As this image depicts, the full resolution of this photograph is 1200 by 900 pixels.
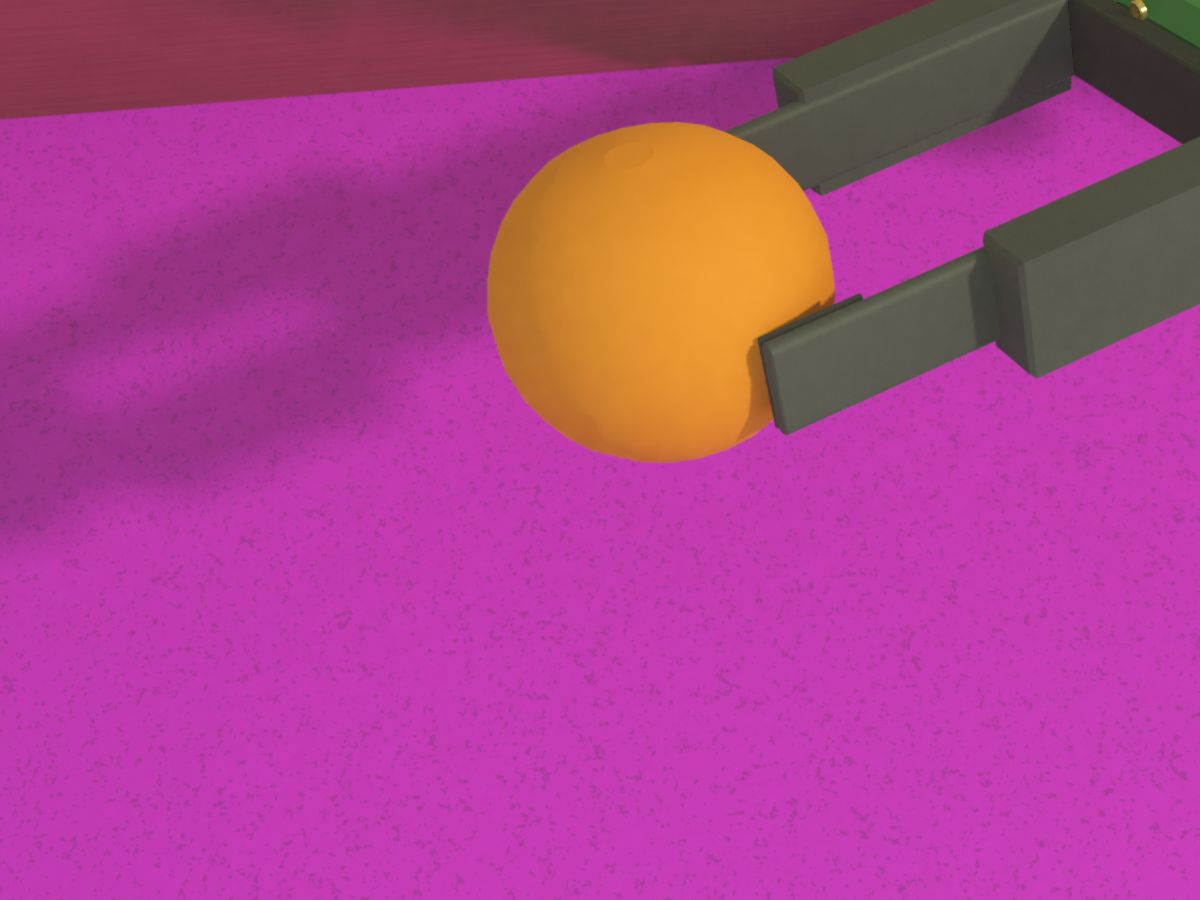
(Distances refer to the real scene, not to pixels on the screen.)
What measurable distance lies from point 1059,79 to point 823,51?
0.058 m

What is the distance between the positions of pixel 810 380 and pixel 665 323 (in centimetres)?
3.1

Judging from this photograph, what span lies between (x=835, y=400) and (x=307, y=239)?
14.45 inches

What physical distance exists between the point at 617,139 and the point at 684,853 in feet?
0.915

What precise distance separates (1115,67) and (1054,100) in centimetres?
29.9

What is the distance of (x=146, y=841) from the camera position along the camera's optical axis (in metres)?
0.656

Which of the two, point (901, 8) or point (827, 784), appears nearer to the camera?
point (827, 784)

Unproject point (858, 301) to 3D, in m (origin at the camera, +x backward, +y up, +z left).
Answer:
(-0.426, 0.028, -0.050)

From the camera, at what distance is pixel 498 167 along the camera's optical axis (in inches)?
30.58

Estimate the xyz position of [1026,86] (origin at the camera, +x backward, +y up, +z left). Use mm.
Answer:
(-511, 84, -98)

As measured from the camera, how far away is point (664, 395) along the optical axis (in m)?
0.425

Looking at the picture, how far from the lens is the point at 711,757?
667mm

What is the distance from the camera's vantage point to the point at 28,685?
2.233 feet

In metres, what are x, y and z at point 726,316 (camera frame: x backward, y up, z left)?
(-0.420, 0.025, -0.024)

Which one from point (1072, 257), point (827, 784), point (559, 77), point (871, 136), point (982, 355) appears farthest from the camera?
point (559, 77)

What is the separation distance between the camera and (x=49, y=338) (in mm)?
743

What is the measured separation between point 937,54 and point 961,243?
26.8cm

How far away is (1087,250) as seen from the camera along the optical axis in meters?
0.423

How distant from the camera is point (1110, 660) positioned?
68.2 cm

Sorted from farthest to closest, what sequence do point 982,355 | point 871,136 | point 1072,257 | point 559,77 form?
1. point 559,77
2. point 982,355
3. point 871,136
4. point 1072,257

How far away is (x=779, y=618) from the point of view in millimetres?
690

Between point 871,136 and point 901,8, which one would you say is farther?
point 901,8

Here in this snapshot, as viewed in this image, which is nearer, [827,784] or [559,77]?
[827,784]
